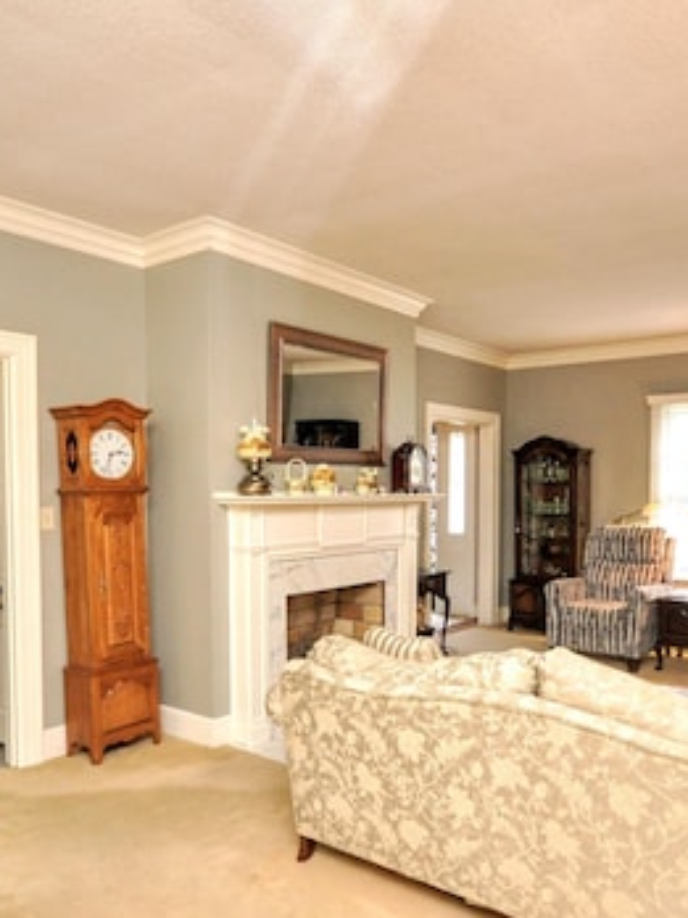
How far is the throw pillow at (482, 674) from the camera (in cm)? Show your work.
Edges: (426, 671), (537, 674)
True size ≈ 32.9 cm
Size in pixels = √((537 - 426)² + (674 - 671)²) = 111 px
Focal length ≈ 780 px
Depth = focal length × true size / size in pixels = 780 × 32.9 / 111 = 231.2 cm
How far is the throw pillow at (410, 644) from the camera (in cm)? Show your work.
Edges: (364, 637), (446, 653)
True size ≈ 29.2 cm
Size in pixels = √((446 - 364)² + (653 - 637)²) = 84 px
Depth = focal length × true size / size in pixels = 780 × 29.2 / 84 = 271.1 cm
